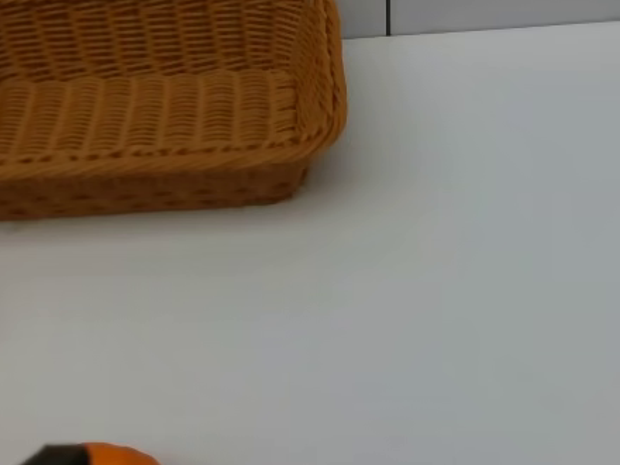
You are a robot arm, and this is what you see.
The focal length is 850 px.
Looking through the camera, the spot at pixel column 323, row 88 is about 21.1 in away.
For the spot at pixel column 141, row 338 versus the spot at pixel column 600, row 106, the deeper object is the spot at pixel column 600, row 106.
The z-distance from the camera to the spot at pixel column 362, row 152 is 23.1 in.
